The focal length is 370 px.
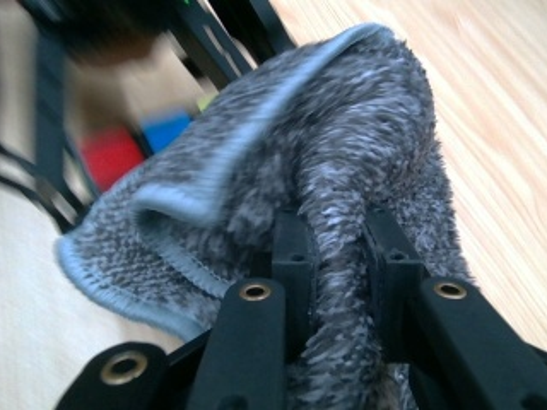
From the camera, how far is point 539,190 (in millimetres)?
255

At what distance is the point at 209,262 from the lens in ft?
0.33

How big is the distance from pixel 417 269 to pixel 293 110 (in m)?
0.05

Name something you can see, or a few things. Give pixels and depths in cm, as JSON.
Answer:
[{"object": "cloth", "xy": [341, 171], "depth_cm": 9.3}]

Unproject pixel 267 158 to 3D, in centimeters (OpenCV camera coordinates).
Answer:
(-0.1, -1.2, 9.6)

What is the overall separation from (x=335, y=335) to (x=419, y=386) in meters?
0.02

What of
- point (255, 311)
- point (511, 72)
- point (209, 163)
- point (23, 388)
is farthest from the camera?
point (511, 72)

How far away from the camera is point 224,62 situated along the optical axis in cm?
12.9

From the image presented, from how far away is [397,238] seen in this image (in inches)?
3.20

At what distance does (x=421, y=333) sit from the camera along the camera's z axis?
2.53 inches

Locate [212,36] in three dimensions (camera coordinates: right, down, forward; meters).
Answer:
(-0.021, -0.058, 0.130)

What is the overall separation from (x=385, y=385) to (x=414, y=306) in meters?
0.02

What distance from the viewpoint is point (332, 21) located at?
0.31m

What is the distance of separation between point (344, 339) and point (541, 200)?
0.823 feet

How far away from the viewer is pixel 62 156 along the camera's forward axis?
0.365 feet

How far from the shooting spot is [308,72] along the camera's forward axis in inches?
3.94

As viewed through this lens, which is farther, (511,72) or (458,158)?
(511,72)

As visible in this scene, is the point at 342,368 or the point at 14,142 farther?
the point at 14,142
